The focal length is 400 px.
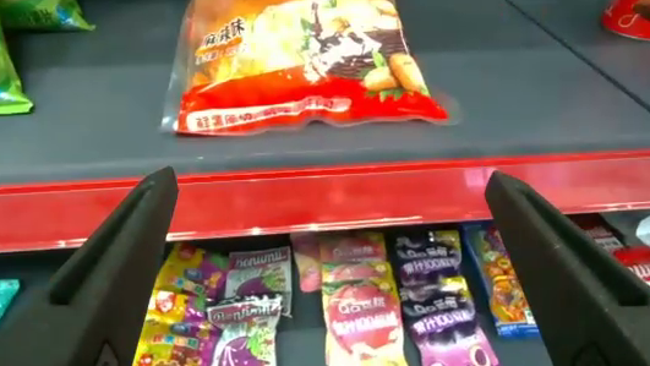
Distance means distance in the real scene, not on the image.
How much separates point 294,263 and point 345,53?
1.555 feet

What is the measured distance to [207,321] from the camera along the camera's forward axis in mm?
568

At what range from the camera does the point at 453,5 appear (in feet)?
1.472

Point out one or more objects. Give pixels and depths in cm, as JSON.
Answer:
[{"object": "potato-slice bag", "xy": [305, 48], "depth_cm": 25.2}]

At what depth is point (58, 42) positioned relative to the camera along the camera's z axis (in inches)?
14.29

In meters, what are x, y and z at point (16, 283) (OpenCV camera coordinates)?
(-0.489, 0.159, 0.604)

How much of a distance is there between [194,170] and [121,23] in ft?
0.819

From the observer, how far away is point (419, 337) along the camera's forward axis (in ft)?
1.908

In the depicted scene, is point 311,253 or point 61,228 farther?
point 311,253

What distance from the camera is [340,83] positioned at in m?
0.258

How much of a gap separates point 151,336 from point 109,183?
1.328 feet

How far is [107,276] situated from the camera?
8.2 cm

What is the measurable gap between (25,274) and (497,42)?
2.435 feet

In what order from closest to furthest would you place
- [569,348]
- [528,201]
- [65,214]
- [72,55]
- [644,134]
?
[569,348] → [528,201] → [65,214] → [644,134] → [72,55]

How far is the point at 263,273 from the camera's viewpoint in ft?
2.116

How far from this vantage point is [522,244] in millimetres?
111

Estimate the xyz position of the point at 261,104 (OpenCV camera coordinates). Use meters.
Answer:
(-0.041, -0.049, 0.257)

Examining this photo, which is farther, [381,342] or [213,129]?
[381,342]
